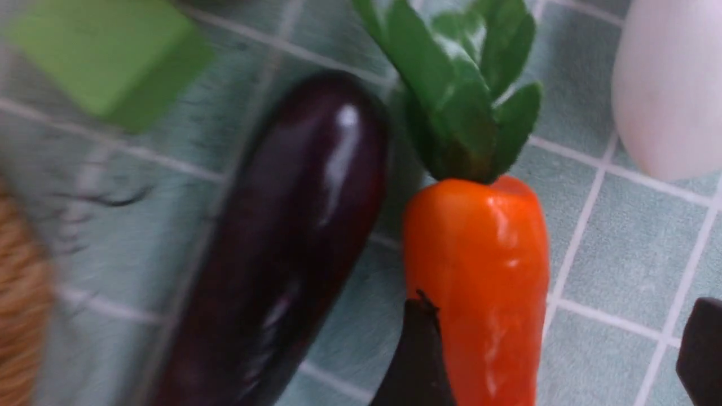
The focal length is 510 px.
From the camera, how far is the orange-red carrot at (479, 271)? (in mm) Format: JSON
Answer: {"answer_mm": 123}
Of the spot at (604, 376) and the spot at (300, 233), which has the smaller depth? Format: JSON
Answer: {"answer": "spot at (300, 233)"}
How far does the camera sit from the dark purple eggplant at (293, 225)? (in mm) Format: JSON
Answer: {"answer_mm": 130}
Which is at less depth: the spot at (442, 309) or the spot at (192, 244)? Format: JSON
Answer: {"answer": "spot at (442, 309)"}
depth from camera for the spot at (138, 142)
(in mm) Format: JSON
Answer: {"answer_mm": 163}
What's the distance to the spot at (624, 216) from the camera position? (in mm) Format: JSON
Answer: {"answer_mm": 168}
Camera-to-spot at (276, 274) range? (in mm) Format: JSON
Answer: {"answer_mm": 131}
